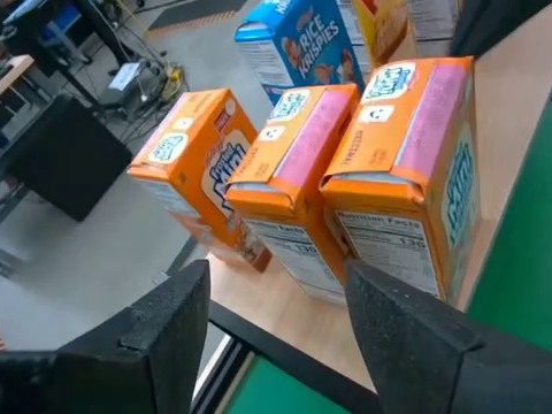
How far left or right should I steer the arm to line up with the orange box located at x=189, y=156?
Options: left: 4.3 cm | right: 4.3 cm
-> left: 4.3 cm
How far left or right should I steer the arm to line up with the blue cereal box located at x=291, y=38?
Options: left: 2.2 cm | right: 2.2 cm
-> right: 2.2 cm
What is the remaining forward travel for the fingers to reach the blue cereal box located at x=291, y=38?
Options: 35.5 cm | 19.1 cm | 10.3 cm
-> 19.1 cm
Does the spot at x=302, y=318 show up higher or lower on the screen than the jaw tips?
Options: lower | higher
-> lower
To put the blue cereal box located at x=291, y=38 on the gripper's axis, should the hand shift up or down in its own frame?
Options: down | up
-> up
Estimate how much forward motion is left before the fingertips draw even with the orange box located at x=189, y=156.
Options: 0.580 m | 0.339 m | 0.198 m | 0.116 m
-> 0.116 m
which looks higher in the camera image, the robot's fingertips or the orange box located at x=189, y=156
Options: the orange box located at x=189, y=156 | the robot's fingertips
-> the orange box located at x=189, y=156
